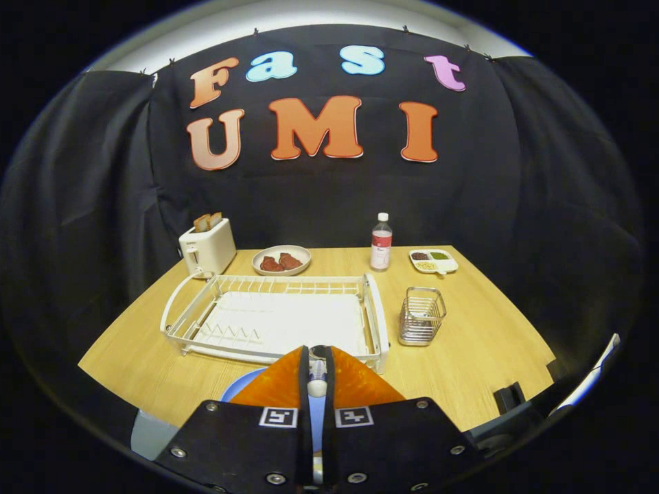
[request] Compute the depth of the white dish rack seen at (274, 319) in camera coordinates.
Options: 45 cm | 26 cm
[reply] 45 cm
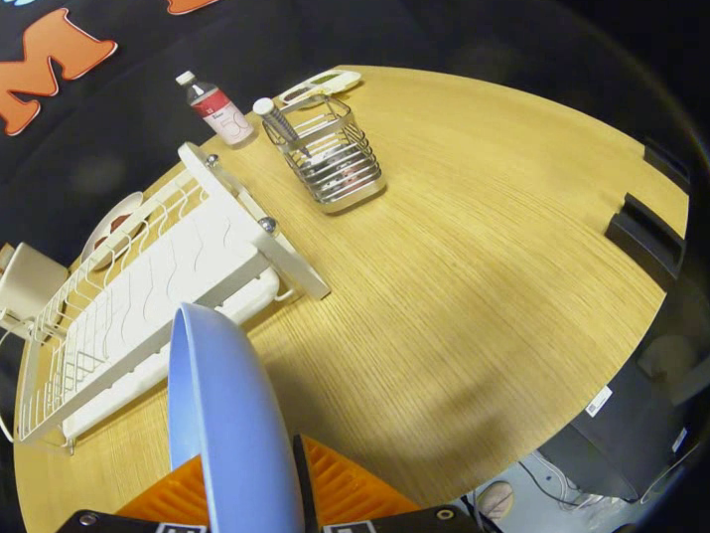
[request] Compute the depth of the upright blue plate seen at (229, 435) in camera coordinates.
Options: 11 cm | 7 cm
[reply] 7 cm
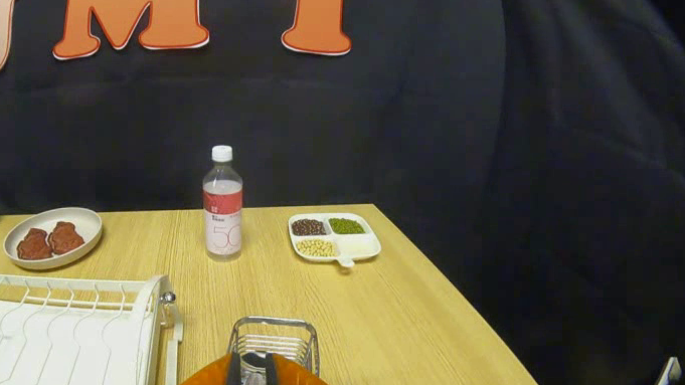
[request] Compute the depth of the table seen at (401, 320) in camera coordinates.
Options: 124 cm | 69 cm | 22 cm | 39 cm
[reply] 39 cm
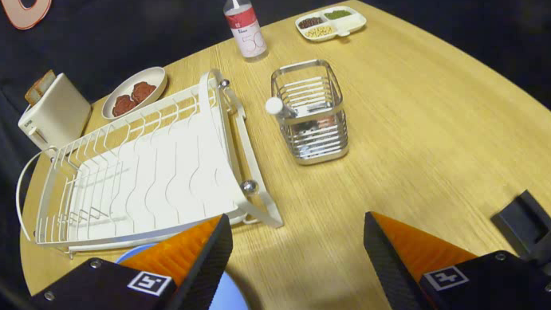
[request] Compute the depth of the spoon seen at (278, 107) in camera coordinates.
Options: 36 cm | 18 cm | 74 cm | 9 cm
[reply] 18 cm
